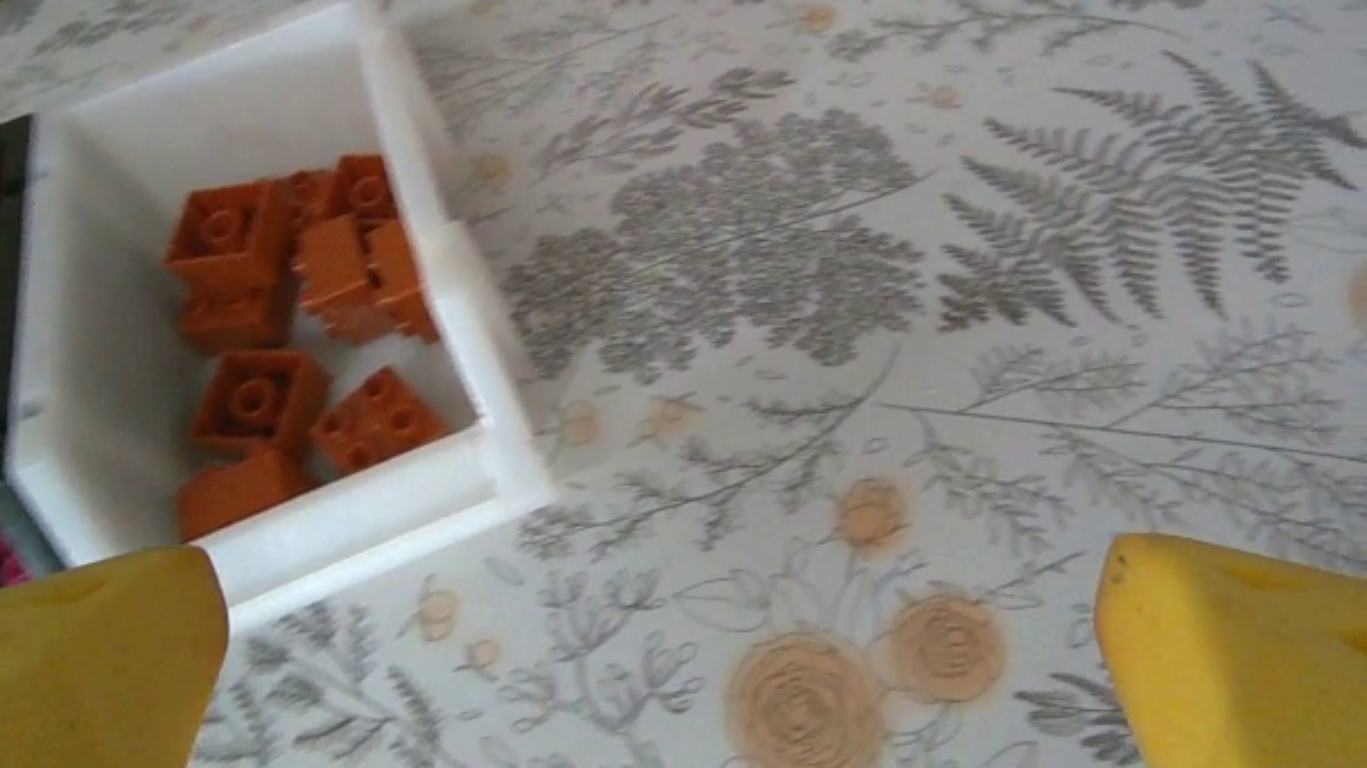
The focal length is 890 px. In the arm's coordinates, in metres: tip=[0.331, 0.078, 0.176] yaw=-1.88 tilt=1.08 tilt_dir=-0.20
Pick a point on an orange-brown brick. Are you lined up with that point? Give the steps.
Orange-brown brick: pixel (380, 423)
Where the gripper would land if lowered straight down: (786, 762)
Gap right in the image ≈ -0.112 m
Gap up in the image ≈ 0.092 m
Image right, in the arm's axes = (cos(yaw), sin(yaw)) = (cos(-1.88), sin(-1.88)) = (-0.304, -0.953)
Image up, in the arm's axes = (-sin(yaw), cos(yaw)) = (0.953, -0.304)
Move = gap right × image right + gap up × image up = -0.112 × (-0.304, -0.953) + 0.092 × (0.953, -0.304) = (0.122, 0.079) m
Target = tip + move = (0.331, 0.078) + (0.122, 0.079) = (0.453, 0.157) m
Length of the move = √(0.122² + 0.079²) = 0.145 m
Lined up (within 0.02 m)? 0.145 ≥ 0.02, so no
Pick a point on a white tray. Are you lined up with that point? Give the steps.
White tray: pixel (315, 86)
Where the gripper would land if lowered straight down: (786, 762)
Gap right in the image ≈ -0.142 m
Gap up in the image ≈ 0.211 m
Image right, in the arm's axes = (cos(yaw), sin(yaw)) = (cos(-1.88), sin(-1.88)) = (-0.304, -0.953)
Image up, in the arm's axes = (-sin(yaw), cos(yaw)) = (0.953, -0.304)
Move = gap right × image right + gap up × image up = -0.142 × (-0.304, -0.953) + 0.211 × (0.953, -0.304) = (0.244, 0.071) m
Target = tip + move = (0.331, 0.078) + (0.244, 0.071) = (0.575, 0.149) m
Length of the move = √(0.244² + 0.071²) = 0.254 m
Lined up (within 0.02 m)? 0.254 ≥ 0.02, so no
